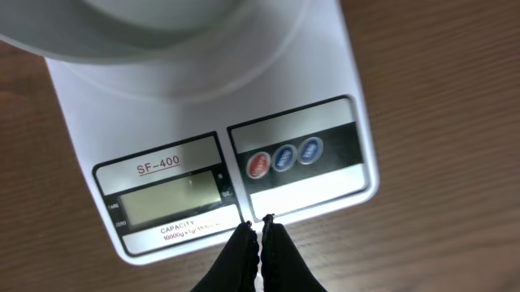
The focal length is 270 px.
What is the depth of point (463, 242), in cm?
16.9
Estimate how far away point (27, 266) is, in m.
0.157
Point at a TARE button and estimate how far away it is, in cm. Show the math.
Position in the image: (284, 156)
Edges: (283, 145), (283, 170)
Size in the image = 170 − 145 = 25 px
Physical size ≈ 1.4 cm
Distance = focal length × physical size ÷ size in the image = 270 × 1.4 ÷ 25 = 15.1 cm
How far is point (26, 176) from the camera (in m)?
0.154
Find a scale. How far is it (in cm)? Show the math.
Position in the image: (221, 138)
Edges: (80, 166), (361, 88)
Size in the image = √((361 − 80)² + (166 − 88)²) = 292 px
Physical size ≈ 15.1 cm
Distance = focal length × physical size ÷ size in the image = 270 × 15.1 ÷ 292 = 14.0 cm
